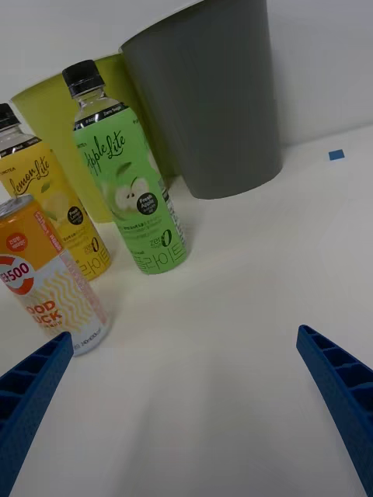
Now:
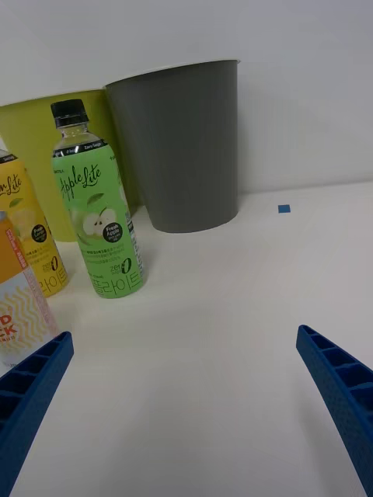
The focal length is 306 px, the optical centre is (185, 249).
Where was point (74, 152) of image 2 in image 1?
[94, 121]
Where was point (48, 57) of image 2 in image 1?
[61, 32]
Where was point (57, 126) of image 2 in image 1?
[73, 95]
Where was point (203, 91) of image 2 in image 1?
[229, 28]
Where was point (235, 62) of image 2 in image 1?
out of view
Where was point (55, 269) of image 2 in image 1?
[97, 250]
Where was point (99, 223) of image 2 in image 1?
[132, 195]
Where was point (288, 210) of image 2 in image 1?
[341, 156]
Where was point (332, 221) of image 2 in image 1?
out of view
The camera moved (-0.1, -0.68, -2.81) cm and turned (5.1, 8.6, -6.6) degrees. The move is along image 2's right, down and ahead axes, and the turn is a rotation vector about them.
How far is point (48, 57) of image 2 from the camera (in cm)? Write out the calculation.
Same point in image 1: (61, 32)
Lens distortion: small
Corrected for the turn = (61, 32) rotated by (-5.1, -8.6, 6.6) degrees = (39, 43)
Shift in y = 43 − 57 = -14 px
Pixels from centre = 43 − 249 = -206 px
Depth = (focal length × move down − pixels from centre × move ahead) ÷ shift = (306 × (-0.68) − (-206) × (-2.81)) ÷ (-14) = (-208.08 − 578.86) ÷ (-14) = -786.94 ÷ (-14) = 56.2 cm
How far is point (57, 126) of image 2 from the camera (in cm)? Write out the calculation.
Same point in image 1: (73, 95)
Lens distortion: small
Corrected for the turn = (73, 95) rotated by (-5.1, -8.6, 6.6) degrees = (42, 105)
Shift in y = 105 − 126 = -21 px
Pixels from centre = 105 − 249 = -144 px
Depth = (focal length × move down − pixels from centre × move ahead) ÷ shift = (306 × (-0.68) − (-144) × (-2.81)) ÷ (-21) = (-208.08 − 404.64) ÷ (-21) = -612.72 ÷ (-21) = 29.2 cm
